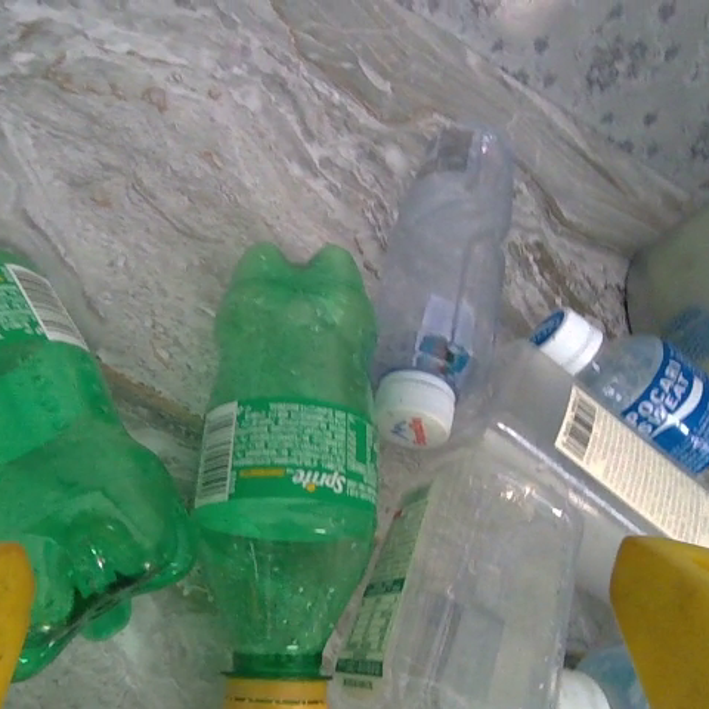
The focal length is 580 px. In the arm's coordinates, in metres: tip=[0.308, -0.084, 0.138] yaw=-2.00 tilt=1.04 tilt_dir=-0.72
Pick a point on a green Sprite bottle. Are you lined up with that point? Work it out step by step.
Green Sprite bottle: at (281, 473)
Going straight down, the gripper lands at: (160, 631)
Offset right in the picture ≈ 0.017 m
Offset up in the picture ≈ 0.037 m
Picture right, in the arm's axes = (cos(yaw), sin(yaw)) = (cos(-2.00), sin(-2.00)) = (-0.416, -0.909)
Picture up, in the arm's axes = (-sin(yaw), cos(yaw)) = (0.909, -0.416)
Move = offset right × picture right + offset up × picture up = 0.017 × (-0.416, -0.909) + 0.037 × (0.909, -0.416) = (0.027, -0.031) m
Target = tip + move = (0.308, -0.084) + (0.027, -0.031) = (0.335, -0.115) m
Length of the move = √(0.027² + (-0.031)²) = 0.041 m
Lined up (within 0.02 m)? 0.041 ≥ 0.02, so no
